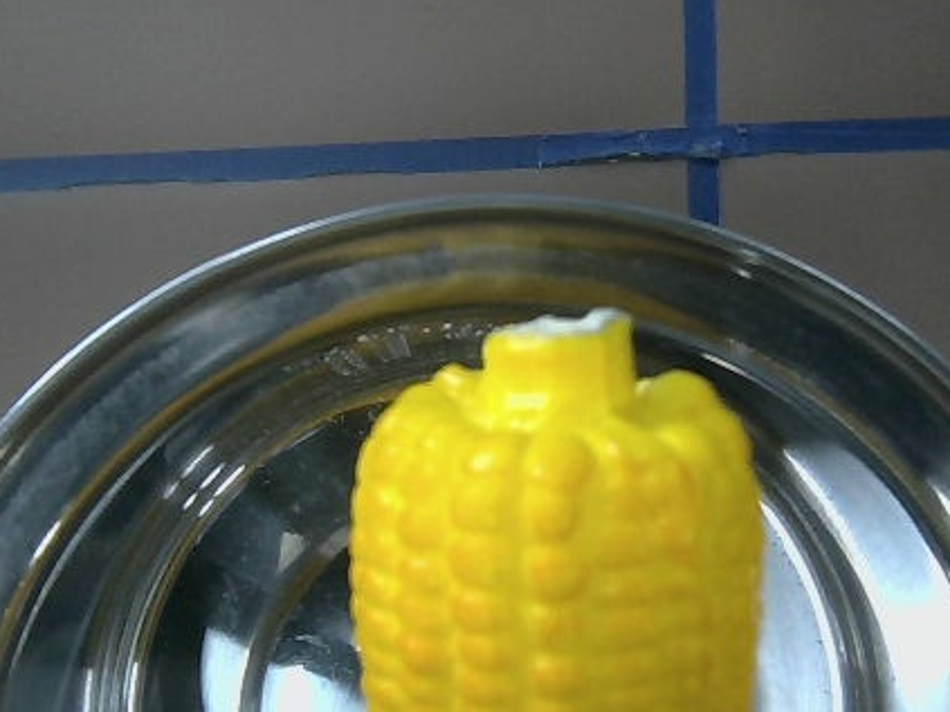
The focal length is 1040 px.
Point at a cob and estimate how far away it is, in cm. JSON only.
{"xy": [555, 540], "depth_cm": 13.2}
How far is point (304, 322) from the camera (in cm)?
20.1
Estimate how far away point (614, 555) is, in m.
0.133
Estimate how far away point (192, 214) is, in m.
0.313
